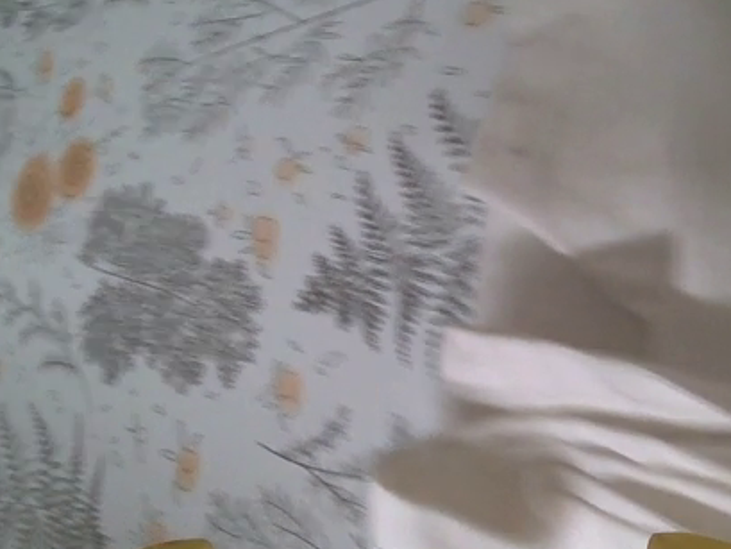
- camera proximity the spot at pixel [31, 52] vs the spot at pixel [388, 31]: spot at pixel [388, 31]
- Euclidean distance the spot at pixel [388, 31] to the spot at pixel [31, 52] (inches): 9.9
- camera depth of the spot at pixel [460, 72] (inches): 8.8
